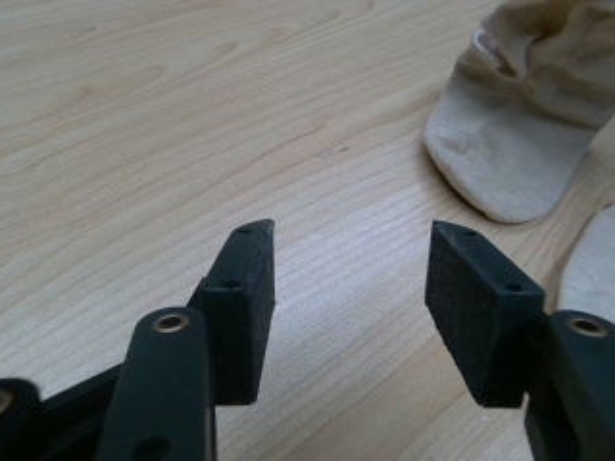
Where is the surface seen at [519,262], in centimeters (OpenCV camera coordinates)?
(9.1, 1.4, 17.7)

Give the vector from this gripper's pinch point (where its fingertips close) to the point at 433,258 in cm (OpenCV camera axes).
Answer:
(2.0, -0.1, -1.1)

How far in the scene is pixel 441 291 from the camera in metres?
0.096

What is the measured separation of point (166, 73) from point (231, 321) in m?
0.211

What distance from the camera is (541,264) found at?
0.177m

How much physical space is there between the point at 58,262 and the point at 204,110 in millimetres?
107

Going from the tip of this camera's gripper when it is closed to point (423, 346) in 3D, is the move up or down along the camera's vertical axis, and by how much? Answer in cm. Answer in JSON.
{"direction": "down", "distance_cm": 3.5}

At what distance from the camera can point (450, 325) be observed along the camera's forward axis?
0.298 ft

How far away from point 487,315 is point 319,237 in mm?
109

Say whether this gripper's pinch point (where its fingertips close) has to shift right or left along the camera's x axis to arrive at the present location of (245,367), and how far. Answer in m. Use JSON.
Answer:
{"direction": "left", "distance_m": 0.022}

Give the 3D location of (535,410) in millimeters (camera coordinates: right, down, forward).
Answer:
(38, 30, 68)

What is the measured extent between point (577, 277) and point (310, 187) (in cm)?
11.8

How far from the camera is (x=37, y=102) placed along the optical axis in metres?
0.221

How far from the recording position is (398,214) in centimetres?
18.9

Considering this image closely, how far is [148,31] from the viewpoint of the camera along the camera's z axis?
10.61 inches

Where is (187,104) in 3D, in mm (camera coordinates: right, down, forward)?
(-65, -69, 227)

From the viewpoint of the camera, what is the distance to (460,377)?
0.146 m

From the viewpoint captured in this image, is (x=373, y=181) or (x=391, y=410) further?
(x=373, y=181)

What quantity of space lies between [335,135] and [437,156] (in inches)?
2.09

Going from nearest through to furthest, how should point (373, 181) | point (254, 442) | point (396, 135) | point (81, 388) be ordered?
point (81, 388)
point (254, 442)
point (373, 181)
point (396, 135)

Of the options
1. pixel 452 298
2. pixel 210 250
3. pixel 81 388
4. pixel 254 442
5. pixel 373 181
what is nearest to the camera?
pixel 81 388

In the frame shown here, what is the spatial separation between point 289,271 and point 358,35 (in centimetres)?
19.1

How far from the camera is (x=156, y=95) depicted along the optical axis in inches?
9.10

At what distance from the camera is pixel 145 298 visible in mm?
158

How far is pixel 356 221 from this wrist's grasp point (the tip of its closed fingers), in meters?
0.074

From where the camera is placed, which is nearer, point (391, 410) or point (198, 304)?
point (198, 304)

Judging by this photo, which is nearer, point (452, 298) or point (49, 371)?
point (452, 298)
